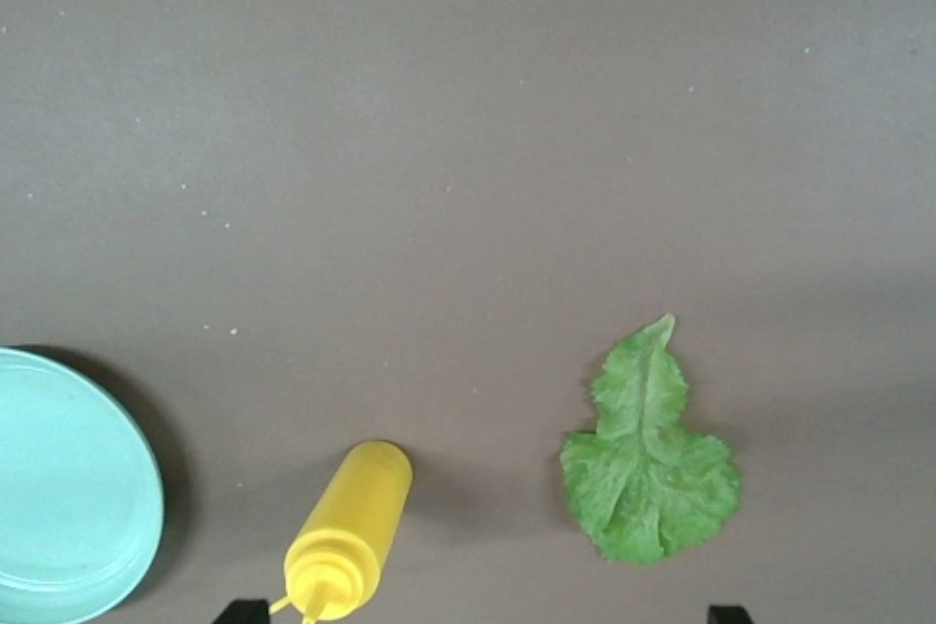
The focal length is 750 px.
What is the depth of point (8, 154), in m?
0.456
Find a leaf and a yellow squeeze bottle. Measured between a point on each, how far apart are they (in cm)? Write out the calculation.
Leaf: at (653, 486), depth ≈ 49.4 cm
Yellow squeeze bottle: at (338, 553), depth ≈ 35.8 cm
Gap in the image plane ≈ 17.2 cm
Depth gap = 49.4 − 35.8 = 13.6 cm
Straight-line distance = √(gap in the image plane² + depth gap²) = √(17.2² + 13.6²) = 21.9 cm
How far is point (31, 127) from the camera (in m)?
0.452
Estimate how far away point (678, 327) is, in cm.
48.1
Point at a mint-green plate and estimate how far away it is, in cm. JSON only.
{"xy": [45, 482], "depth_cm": 49.9}
